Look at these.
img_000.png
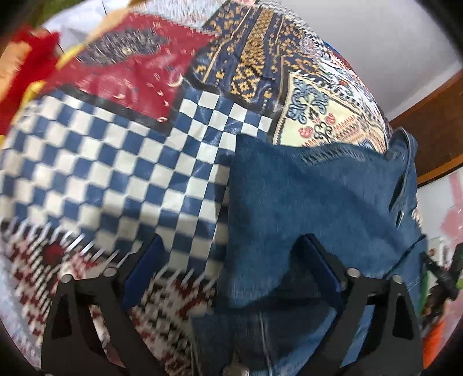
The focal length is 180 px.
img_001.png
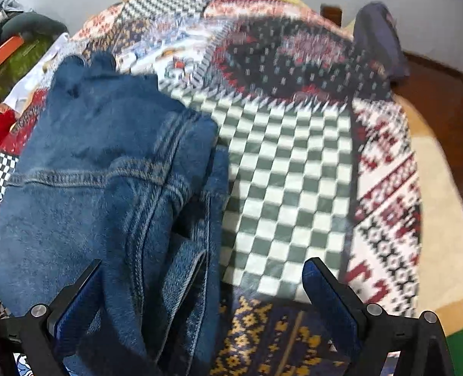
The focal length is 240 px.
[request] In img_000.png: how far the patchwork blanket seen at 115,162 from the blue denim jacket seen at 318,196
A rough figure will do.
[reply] Straight line: 14 cm.
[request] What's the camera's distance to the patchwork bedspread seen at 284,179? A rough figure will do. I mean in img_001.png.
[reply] Maybe 20 cm.
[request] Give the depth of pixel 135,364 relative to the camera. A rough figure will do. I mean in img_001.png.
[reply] Maybe 9 cm.
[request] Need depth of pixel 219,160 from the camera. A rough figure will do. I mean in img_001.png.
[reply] It's 18 cm away.
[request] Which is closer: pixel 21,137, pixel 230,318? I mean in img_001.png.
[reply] The nearer one is pixel 230,318.
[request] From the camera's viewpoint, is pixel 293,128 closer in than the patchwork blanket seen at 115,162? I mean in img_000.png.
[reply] no
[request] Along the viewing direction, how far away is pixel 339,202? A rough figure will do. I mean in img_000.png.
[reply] About 12 cm.
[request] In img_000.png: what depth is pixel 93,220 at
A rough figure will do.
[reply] It's 9 cm away.
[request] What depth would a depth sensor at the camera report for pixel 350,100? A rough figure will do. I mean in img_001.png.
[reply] The depth is 23 cm.
